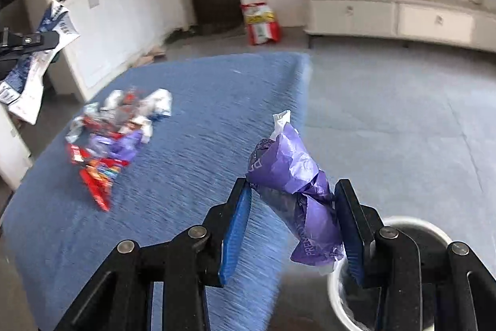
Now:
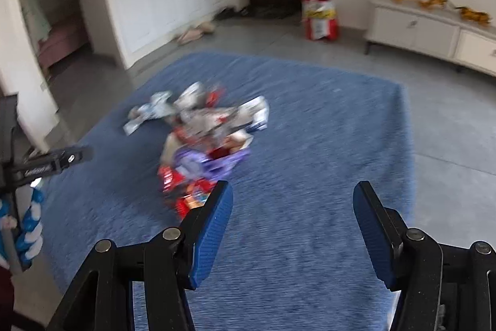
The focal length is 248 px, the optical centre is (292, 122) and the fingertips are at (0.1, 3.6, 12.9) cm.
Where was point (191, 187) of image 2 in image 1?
[94, 162]
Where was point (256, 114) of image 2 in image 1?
[160, 103]
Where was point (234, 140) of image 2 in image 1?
[135, 125]
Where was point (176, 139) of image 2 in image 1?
[91, 131]
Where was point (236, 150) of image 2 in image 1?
[134, 131]
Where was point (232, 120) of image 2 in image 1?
[135, 109]
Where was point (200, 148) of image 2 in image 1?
[106, 134]
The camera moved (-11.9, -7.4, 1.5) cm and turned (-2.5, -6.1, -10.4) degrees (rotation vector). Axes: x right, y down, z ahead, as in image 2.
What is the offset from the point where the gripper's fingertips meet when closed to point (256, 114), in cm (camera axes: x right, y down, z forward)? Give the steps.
Match in image 1: (160, 103)
Lens distortion: too large to triangulate
Estimated depth: about 38.4 cm
Right of the camera = (x - centre x) * depth / focal length = (256 - 292) * 38.4 / 248 = -5.6 cm
Down from the camera = (y - centre y) * depth / focal length = (114 - 122) * 38.4 / 248 = -1.2 cm
Offset = (right, down, depth) - fingertips = (-5.6, -1.2, 38.4) - (0.1, 3.6, 12.9) = (-5.7, -4.8, 25.5) cm
Would closing now pinch that exact spot? no
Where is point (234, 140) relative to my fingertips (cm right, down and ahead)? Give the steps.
Match in image 1: (135, 125)
Lens distortion: too large to triangulate
Estimated depth: about 32.4 cm
Right of the camera: about -7.7 cm
Down from the camera: about 2.5 cm
Offset = (right, down, depth) - fingertips = (-7.7, 2.5, 32.4) - (0.1, 3.6, 12.9) = (-7.8, -1.1, 19.5) cm
Would closing now pinch that exact spot? no
